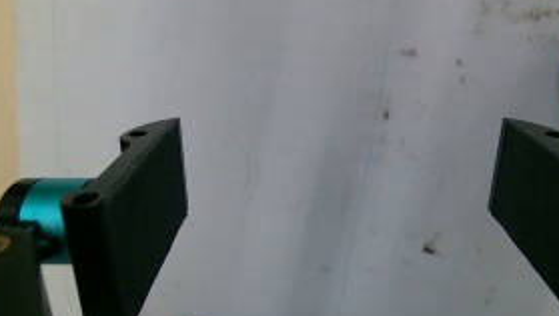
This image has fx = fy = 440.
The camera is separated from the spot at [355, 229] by 234 millimetres.
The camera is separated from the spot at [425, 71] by 202 millimetres.
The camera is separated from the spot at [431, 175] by 216 millimetres.
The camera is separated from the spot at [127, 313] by 78 millimetres.
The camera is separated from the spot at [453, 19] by 192 millimetres.
